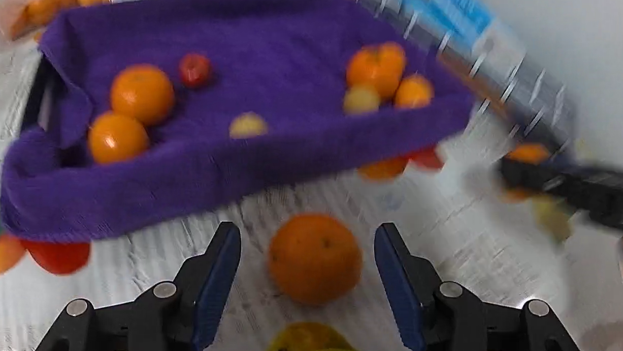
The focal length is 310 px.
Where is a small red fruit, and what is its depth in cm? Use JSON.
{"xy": [195, 68], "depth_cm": 19.8}
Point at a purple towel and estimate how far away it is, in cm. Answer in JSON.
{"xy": [280, 52], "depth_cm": 27.1}
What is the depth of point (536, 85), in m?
0.37
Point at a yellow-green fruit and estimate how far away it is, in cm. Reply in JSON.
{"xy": [297, 339], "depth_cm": 12.0}
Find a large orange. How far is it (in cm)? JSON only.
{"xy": [314, 254], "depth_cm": 12.1}
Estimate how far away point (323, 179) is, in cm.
18.7
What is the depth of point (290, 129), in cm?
15.7
